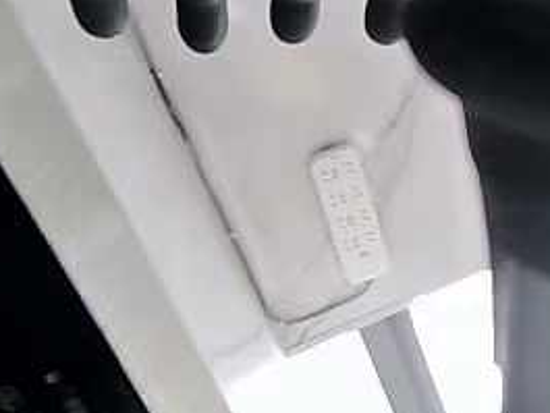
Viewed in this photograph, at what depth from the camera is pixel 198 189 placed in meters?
0.81

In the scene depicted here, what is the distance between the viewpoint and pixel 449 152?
3.126 ft

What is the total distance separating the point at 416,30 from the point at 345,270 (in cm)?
93.3

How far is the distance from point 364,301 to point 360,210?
16.4 centimetres

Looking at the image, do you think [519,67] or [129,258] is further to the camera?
[129,258]

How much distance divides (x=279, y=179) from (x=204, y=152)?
0.11 m

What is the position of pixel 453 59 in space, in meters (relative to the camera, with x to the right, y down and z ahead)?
(0.018, -0.015, 0.066)

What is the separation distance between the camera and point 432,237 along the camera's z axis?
3.281 feet

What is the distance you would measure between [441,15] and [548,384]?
55mm

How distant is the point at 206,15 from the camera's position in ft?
0.55

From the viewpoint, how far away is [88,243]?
320 mm

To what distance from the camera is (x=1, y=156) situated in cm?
30.0

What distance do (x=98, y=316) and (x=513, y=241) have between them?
288 millimetres

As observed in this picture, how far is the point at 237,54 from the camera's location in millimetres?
852

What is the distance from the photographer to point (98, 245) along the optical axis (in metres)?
0.32

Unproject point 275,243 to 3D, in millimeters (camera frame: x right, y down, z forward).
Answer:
(-1, 53, 961)

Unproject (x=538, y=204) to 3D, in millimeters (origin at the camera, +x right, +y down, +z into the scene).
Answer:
(29, 0, 70)

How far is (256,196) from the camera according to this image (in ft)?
3.04

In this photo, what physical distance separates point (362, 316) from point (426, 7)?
38.84 inches
